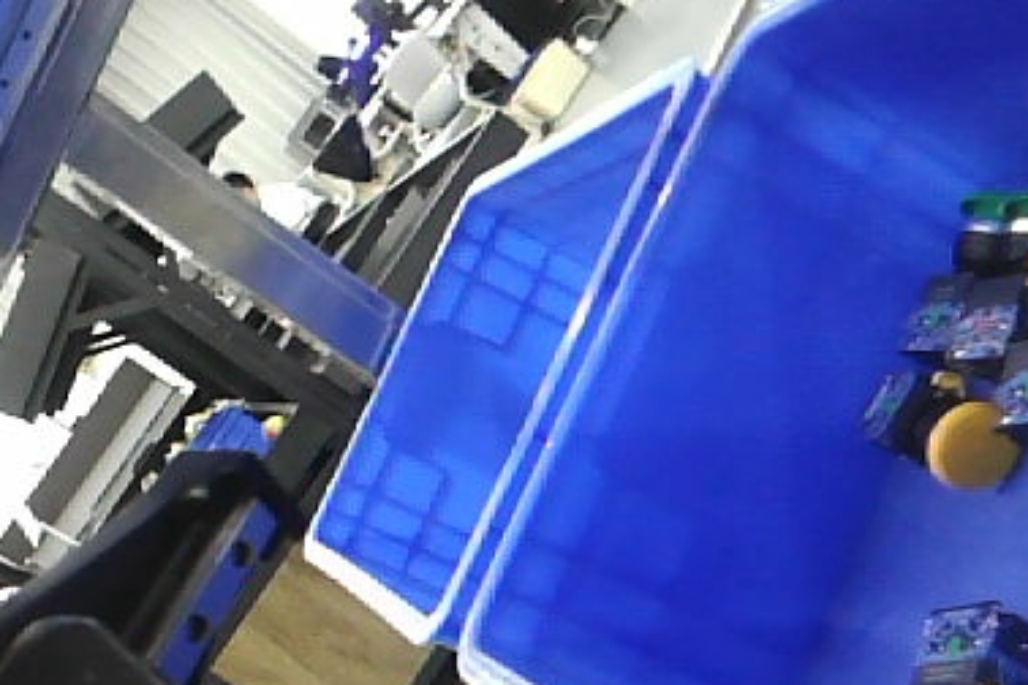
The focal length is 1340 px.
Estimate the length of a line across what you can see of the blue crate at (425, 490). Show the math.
True size ≈ 32.2 cm
Opposite edges: (374, 605), (596, 118)
Size in pixels = √((596 − 374)² + (605 − 118)²) = 535 px
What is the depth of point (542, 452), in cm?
60.2
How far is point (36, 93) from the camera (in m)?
1.012
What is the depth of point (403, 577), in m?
1.078
